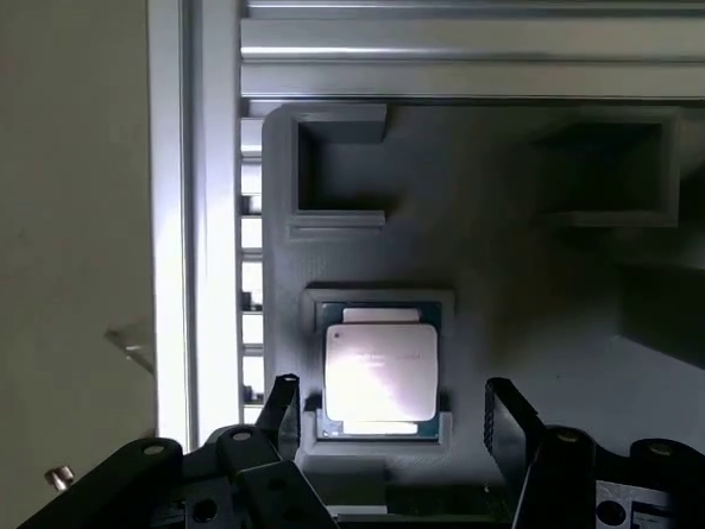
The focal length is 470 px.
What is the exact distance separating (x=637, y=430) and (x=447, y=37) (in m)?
0.179

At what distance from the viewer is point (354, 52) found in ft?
0.618

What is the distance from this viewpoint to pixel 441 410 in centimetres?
18.2

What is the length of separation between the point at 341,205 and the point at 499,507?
0.134 m

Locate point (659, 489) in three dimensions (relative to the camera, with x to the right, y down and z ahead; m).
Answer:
(0.057, 0.042, 0.086)

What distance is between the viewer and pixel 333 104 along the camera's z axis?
0.189 meters

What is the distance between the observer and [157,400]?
0.199 metres

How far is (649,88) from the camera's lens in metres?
0.187

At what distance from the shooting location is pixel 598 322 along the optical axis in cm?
18.7

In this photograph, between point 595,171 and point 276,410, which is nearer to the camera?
point 276,410

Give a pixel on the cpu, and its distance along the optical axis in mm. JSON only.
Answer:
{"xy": [381, 376], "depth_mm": 174}

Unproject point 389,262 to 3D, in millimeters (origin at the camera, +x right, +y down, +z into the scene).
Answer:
(15, -1, 186)

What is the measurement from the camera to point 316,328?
7.15 inches

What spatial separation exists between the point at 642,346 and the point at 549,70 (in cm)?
11.5

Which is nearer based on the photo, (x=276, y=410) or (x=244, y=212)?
(x=276, y=410)

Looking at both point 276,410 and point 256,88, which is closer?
point 276,410

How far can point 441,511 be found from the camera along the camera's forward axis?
180 millimetres
